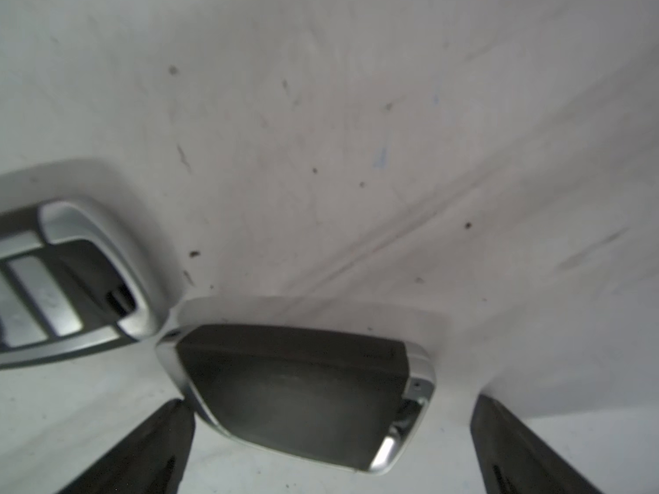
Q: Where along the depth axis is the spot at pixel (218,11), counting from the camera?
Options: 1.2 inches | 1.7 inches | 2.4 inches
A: 2.4 inches
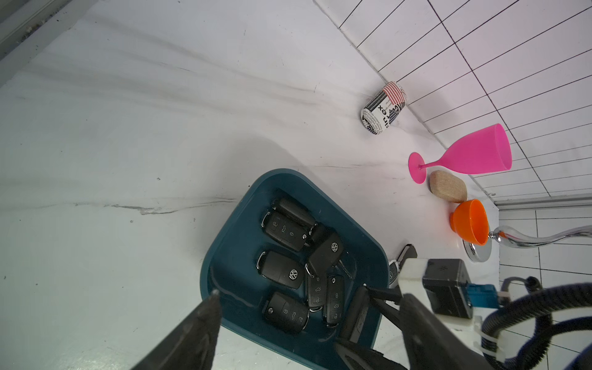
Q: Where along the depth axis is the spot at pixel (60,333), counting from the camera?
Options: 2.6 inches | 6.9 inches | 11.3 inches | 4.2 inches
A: 6.9 inches
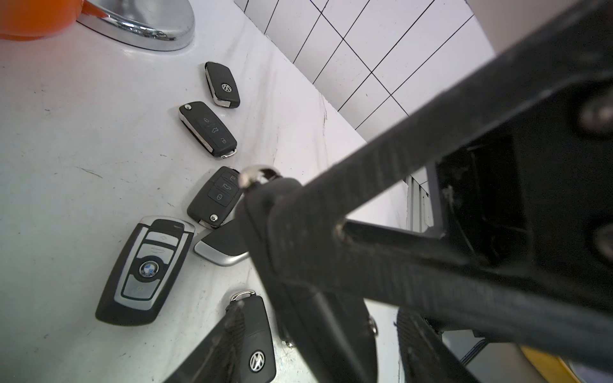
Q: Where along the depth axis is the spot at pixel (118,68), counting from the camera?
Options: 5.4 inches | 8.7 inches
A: 8.7 inches
